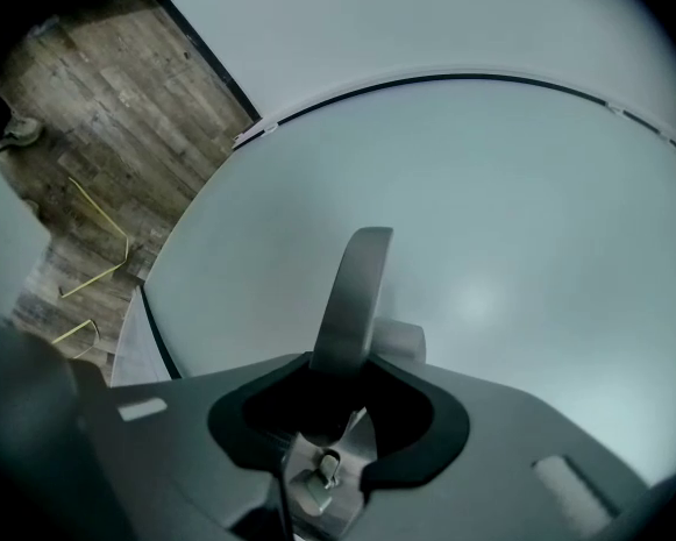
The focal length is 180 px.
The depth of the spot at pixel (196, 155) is 698mm.
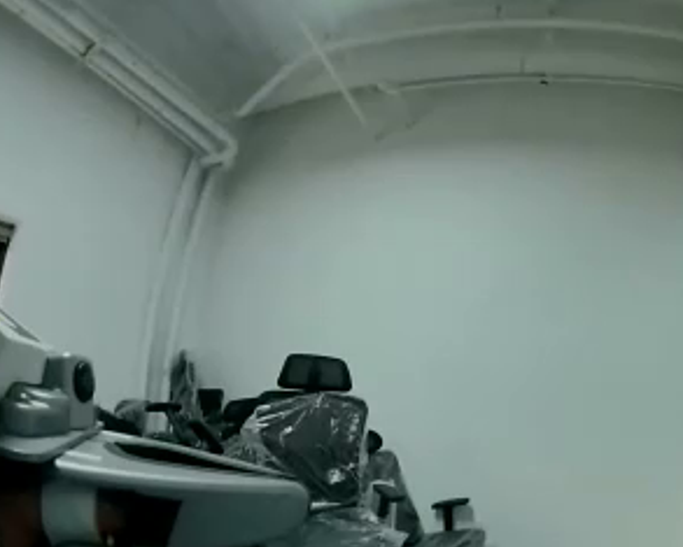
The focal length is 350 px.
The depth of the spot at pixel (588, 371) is 1442mm.
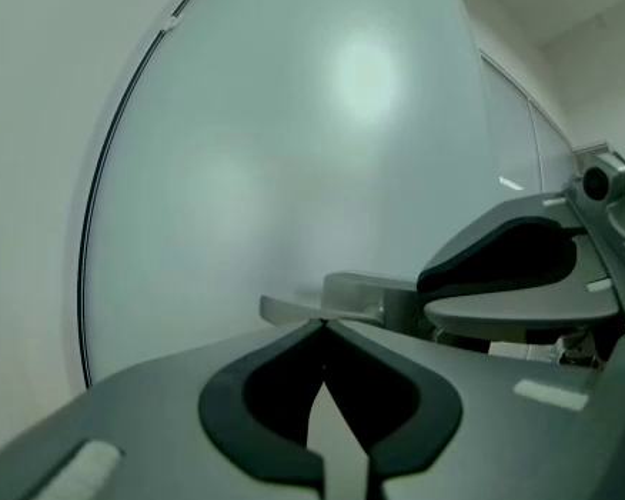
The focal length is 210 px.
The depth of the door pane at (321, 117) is 593mm.
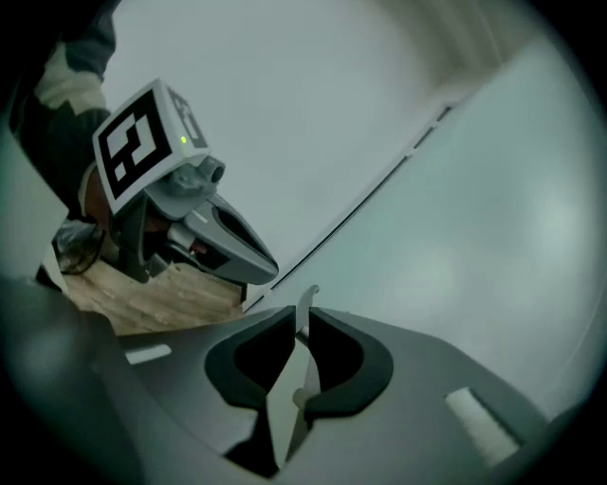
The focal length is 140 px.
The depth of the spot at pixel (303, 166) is 759mm.
